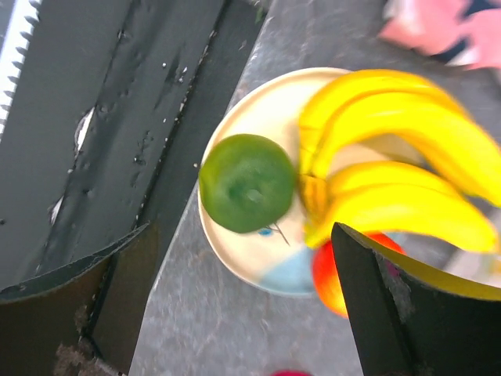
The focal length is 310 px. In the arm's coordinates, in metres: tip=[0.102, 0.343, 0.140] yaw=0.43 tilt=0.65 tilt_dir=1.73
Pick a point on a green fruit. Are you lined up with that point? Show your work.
Green fruit: pixel (247, 182)
Going straight down, the gripper lands at: (227, 196)
Offset right in the image ≈ 0.014 m
Offset up in the image ≈ 0.010 m
Image right, in the arm's axes = (cos(yaw), sin(yaw)) = (cos(0.43), sin(0.43)) = (0.909, 0.417)
Image up, in the arm's axes = (-sin(yaw), cos(yaw)) = (-0.417, 0.909)
Move = offset right × image right + offset up × image up = 0.014 × (0.909, 0.417) + 0.010 × (-0.417, 0.909) = (0.009, 0.015) m
Goal = tip + move = (0.102, 0.343) + (0.009, 0.015) = (0.111, 0.358) m
Distance to move = √(0.009² + 0.015²) = 0.017 m
Lined up (within 0.02 m)? 0.017 < 0.02, so yes
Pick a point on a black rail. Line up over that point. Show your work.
Black rail: pixel (117, 117)
Going straight down, the gripper lands at: (227, 196)
Offset right in the image ≈ -0.077 m
Offset up in the image ≈ 0.053 m
Image right, in the arm's axes = (cos(yaw), sin(yaw)) = (cos(0.43), sin(0.43)) = (0.909, 0.417)
Image up, in the arm's axes = (-sin(yaw), cos(yaw)) = (-0.417, 0.909)
Move = offset right × image right + offset up × image up = -0.077 × (0.909, 0.417) + 0.053 × (-0.417, 0.909) = (-0.092, 0.016) m
Goal = tip + move = (0.102, 0.343) + (-0.092, 0.016) = (0.010, 0.359) m
Distance to move = √((-0.092)² + 0.016²) = 0.093 m
Already lined up (within 0.02 m)? 0.093 ≥ 0.02, so no
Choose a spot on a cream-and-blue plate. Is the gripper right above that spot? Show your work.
Cream-and-blue plate: pixel (258, 262)
Going straight down, the gripper lands at: (227, 196)
Offset right in the image ≈ 0.035 m
Offset up in the image ≈ -0.080 m
Image right, in the arm's axes = (cos(yaw), sin(yaw)) = (cos(0.43), sin(0.43)) = (0.909, 0.417)
Image up, in the arm's axes = (-sin(yaw), cos(yaw)) = (-0.417, 0.909)
Move = offset right × image right + offset up × image up = 0.035 × (0.909, 0.417) + (-0.080) × (-0.417, 0.909) = (0.065, -0.058) m
Goal = tip + move = (0.102, 0.343) + (0.065, -0.058) = (0.167, 0.285) m
Distance to move = √(0.065² + (-0.058)²) = 0.087 m
Lined up (within 0.02 m)? 0.087 ≥ 0.02, so no
